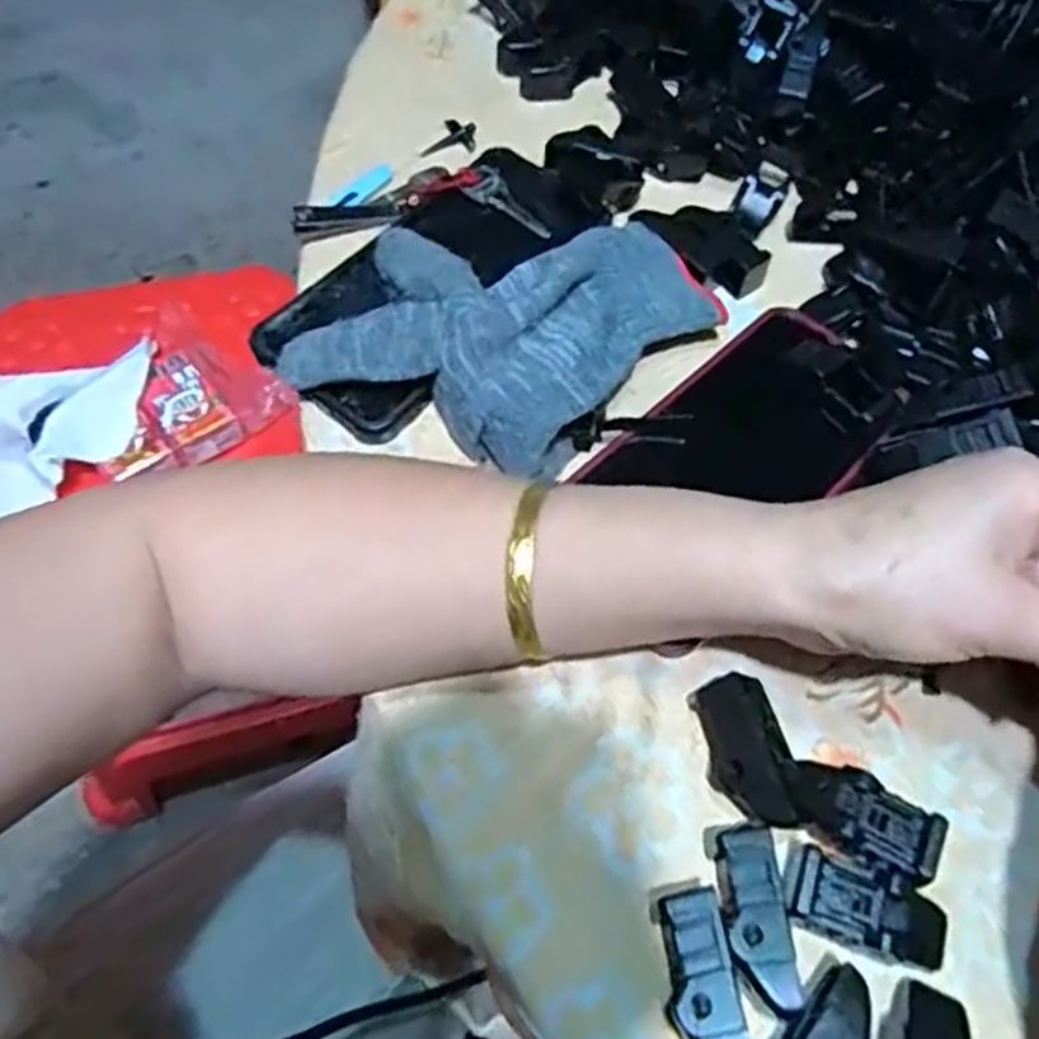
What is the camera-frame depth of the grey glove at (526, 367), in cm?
37.5
